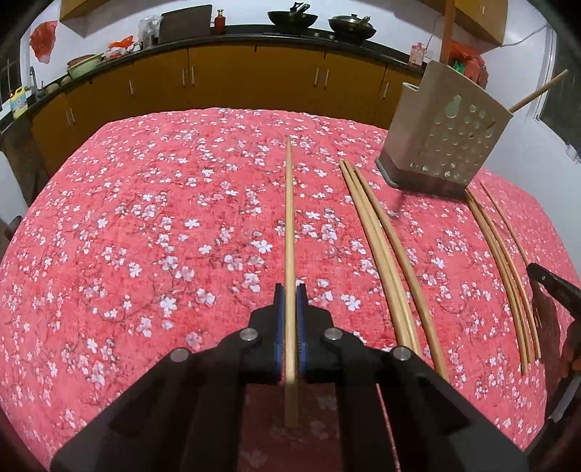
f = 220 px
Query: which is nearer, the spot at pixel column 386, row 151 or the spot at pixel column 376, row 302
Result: the spot at pixel column 376, row 302
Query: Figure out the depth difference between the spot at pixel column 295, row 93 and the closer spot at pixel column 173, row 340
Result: 1.00 meters
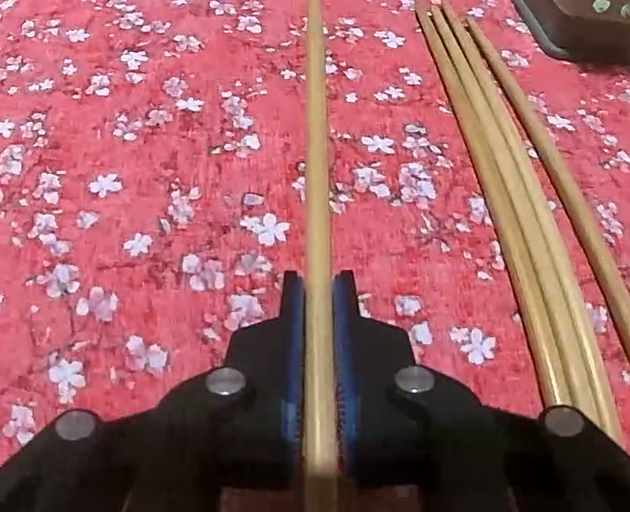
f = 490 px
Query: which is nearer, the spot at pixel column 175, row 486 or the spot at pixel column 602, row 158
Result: the spot at pixel column 175, row 486
